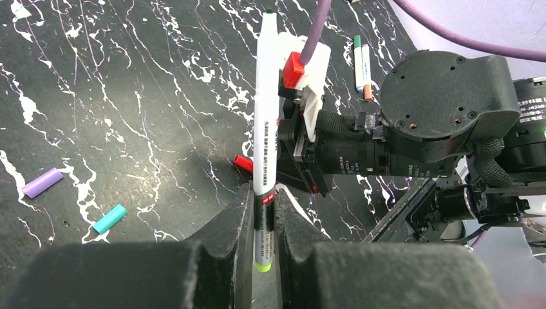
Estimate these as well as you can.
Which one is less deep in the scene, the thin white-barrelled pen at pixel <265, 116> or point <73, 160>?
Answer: It looks like the thin white-barrelled pen at pixel <265, 116> is nearer.
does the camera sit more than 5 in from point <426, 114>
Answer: yes
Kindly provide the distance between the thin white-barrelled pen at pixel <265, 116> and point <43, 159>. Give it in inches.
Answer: Somewhere around 10.2 in.
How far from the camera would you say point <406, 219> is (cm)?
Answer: 46.9 cm.
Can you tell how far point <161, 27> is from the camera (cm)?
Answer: Roughly 35.5 cm from the viewpoint.
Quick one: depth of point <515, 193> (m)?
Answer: About 0.207 m from the camera.
